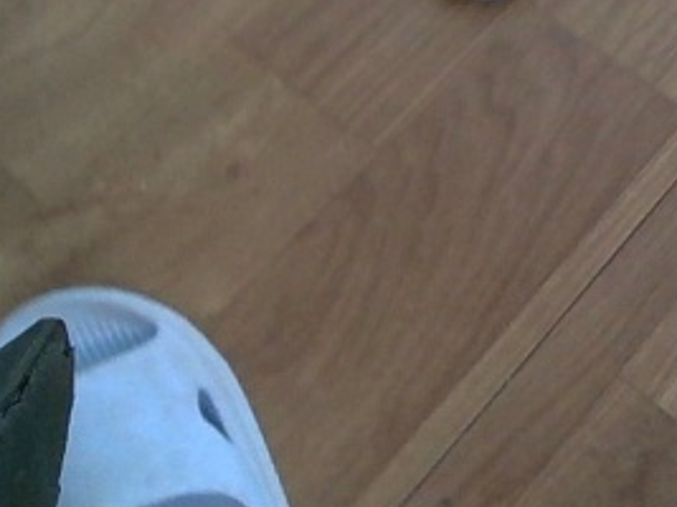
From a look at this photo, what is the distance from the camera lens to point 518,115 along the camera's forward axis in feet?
1.712

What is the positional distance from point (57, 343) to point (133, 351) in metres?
0.367

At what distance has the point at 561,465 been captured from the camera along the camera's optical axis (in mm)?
460

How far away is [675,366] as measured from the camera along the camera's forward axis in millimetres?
472

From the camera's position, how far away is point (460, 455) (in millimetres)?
464

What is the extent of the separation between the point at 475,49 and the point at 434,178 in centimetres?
8.1

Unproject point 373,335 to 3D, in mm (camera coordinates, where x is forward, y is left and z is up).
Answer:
(485, -17, -38)

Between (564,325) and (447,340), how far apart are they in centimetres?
5.6

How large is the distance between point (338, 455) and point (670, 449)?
15.0 centimetres

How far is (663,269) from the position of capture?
19.22 inches

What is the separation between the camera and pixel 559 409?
18.44 inches

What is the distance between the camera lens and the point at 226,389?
0.469 meters

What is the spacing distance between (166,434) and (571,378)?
0.184 meters

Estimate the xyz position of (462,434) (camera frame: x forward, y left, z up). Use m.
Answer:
(0.467, -0.057, -0.081)

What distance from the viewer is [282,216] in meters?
0.509

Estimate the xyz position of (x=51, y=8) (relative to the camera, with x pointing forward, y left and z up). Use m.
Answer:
(0.562, 0.159, 0.137)

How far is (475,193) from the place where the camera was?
0.507m

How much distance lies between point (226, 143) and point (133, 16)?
0.324 feet
